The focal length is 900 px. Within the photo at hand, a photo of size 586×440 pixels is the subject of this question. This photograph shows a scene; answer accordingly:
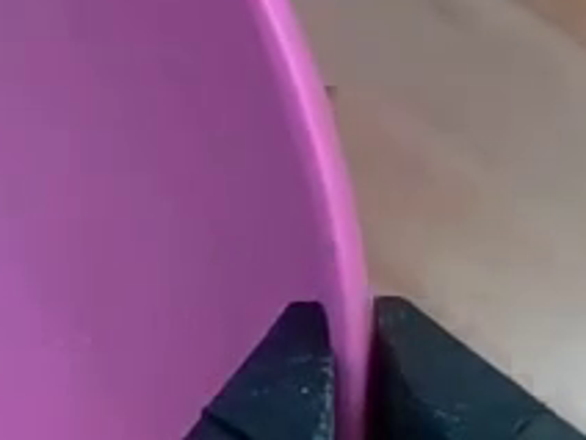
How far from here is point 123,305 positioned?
0.147 metres

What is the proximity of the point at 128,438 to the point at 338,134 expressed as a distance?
125mm

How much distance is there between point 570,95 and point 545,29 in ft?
0.060

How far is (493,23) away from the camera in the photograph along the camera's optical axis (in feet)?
0.772

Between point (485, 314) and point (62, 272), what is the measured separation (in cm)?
13.0

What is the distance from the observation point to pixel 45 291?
0.156 metres

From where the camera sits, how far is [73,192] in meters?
0.152

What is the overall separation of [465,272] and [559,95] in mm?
53

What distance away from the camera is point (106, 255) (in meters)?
0.149

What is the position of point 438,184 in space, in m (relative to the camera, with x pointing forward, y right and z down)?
(0.243, 0.039, -0.010)

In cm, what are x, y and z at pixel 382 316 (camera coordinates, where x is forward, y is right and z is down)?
(10.0, 1.0, 1.1)

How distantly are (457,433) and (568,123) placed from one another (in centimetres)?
17.7

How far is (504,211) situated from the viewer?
0.240 m

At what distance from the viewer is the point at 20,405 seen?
0.516 feet

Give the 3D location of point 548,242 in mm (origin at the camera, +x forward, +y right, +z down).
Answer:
(239, 67, 6)

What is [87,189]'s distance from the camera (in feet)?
0.494

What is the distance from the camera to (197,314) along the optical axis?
0.446 feet
